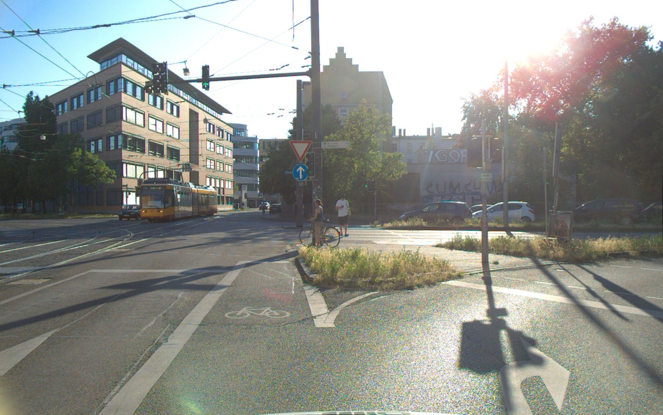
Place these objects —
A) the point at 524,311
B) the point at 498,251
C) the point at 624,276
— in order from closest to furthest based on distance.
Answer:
1. the point at 524,311
2. the point at 624,276
3. the point at 498,251

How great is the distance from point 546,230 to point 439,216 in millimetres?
12731

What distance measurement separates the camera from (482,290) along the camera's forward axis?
9646 mm

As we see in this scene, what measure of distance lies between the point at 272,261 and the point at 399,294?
5.64 metres

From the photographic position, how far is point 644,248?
1632 cm

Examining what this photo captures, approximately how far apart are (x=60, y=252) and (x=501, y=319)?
13.8 m

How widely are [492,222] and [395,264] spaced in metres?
18.5

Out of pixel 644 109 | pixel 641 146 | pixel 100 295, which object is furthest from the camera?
pixel 644 109

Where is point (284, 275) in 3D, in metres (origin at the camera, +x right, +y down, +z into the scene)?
(-1.05, 1.38, 11.27)

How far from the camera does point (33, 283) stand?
9893mm

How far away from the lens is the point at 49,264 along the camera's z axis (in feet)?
43.6

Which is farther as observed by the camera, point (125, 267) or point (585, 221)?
point (585, 221)

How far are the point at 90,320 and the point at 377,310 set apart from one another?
373cm

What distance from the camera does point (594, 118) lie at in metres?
55.5

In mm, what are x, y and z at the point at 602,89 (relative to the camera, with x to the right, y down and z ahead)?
(28359, -11720, 59643)

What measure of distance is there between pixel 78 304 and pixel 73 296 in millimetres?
834

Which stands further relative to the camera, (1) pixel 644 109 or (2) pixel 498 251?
(1) pixel 644 109

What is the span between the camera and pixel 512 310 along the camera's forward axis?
774 cm

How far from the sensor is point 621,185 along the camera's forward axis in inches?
1939

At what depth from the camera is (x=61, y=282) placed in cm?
996

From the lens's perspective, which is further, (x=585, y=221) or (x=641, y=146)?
(x=641, y=146)

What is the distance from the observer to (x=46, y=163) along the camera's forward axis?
2452 inches

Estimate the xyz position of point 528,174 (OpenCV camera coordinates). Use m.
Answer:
(14.63, -2.17, 42.50)
